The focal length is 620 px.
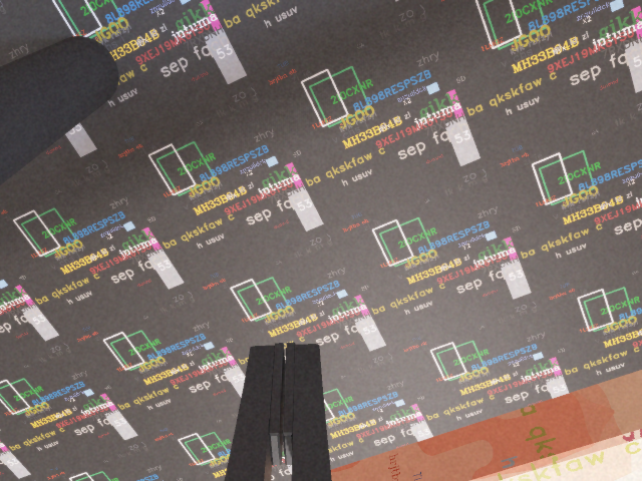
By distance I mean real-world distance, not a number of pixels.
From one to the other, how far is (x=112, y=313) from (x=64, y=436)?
28.7 cm

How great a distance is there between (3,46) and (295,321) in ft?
1.814

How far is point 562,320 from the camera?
960 millimetres

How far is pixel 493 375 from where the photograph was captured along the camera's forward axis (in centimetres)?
100.9

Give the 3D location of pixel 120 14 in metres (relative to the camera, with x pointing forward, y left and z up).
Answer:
(0.765, 0.248, 0.280)

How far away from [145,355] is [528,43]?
72.4 centimetres

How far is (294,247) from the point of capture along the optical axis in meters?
0.909

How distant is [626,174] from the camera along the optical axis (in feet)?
2.802

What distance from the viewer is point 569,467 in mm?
222

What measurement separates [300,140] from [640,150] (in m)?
0.451

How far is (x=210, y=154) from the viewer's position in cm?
84.6

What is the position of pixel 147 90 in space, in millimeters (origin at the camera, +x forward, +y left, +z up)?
(808, 226, 196)

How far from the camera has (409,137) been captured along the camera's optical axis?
2.734 feet

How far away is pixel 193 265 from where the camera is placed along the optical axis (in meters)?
0.924

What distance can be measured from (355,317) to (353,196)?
201mm

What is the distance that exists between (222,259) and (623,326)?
2.026 ft

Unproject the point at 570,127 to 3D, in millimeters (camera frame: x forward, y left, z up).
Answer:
(825, -326, 148)

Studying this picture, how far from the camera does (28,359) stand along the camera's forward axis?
3.302 ft
